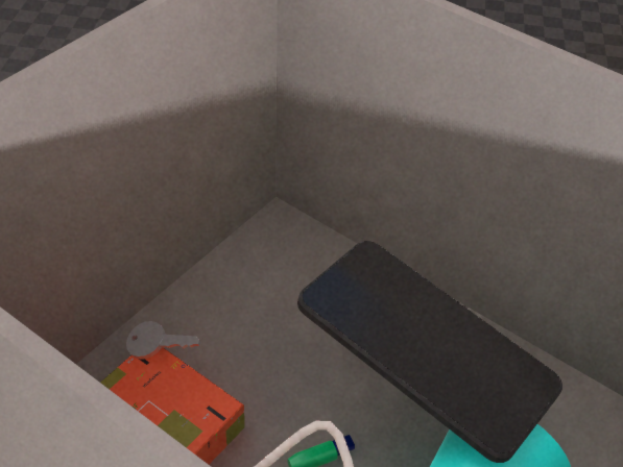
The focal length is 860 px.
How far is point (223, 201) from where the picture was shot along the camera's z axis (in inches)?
24.27

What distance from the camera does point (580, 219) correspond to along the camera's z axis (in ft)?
1.629

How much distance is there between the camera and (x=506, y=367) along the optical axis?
1.542ft

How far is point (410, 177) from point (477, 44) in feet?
0.392

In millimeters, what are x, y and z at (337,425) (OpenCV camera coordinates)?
(16, 120, 537)

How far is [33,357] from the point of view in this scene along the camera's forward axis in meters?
0.305

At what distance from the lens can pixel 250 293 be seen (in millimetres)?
609

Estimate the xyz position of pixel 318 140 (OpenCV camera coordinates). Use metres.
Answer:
(0.005, -0.066, 0.605)

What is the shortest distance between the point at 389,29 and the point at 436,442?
0.829ft

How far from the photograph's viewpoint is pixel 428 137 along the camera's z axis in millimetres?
536

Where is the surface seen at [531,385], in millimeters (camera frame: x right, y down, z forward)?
(120, 82, 465)

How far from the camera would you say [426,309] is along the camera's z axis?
1.604ft

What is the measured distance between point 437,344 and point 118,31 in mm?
238

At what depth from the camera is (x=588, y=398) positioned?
1.827 feet

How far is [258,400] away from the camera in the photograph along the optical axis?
1.798 feet

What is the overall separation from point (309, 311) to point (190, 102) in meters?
0.152
